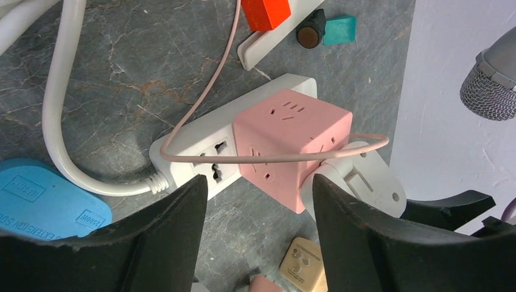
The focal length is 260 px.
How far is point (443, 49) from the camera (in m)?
0.47
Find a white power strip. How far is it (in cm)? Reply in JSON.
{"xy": [205, 138], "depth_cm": 17.8}
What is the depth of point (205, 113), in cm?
21.0
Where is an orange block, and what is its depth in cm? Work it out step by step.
Position in the image: (264, 14)
Edge pixels: (245, 15), (289, 15)
Apparent span = 289 - 245 = 44 px
True span ≈ 3.5 cm
Depth = focal length × true span / apparent span = 260 × 3.5 / 44 = 20.7 cm
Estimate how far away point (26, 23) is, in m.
0.10
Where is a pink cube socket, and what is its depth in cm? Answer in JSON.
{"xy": [292, 124], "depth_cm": 17.4}
